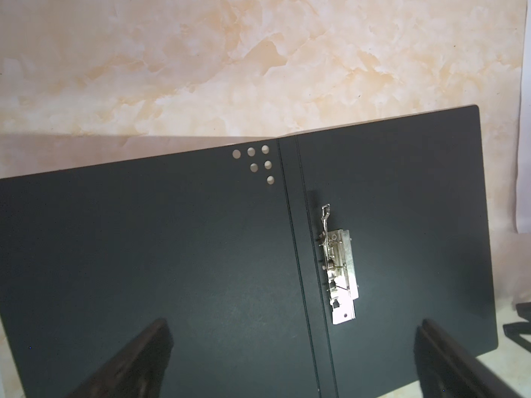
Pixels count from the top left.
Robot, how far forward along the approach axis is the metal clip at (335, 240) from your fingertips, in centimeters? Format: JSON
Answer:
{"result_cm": 16.1}
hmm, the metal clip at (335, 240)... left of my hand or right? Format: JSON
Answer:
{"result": "right"}
